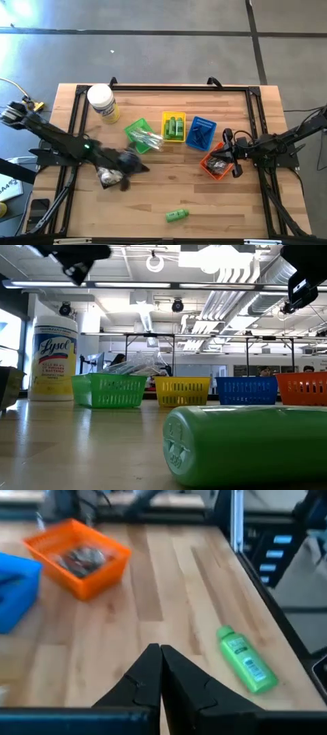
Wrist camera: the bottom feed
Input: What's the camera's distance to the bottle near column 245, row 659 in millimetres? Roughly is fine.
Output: 322
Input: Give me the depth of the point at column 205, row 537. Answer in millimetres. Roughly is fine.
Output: 572
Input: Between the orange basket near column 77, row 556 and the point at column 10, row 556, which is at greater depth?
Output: orange basket near column 77, row 556
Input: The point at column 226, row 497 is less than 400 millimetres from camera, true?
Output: no
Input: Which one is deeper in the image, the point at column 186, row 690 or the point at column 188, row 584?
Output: point at column 188, row 584
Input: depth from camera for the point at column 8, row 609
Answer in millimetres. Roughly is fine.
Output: 297
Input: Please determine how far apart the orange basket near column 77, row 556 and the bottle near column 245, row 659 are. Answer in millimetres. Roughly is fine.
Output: 299
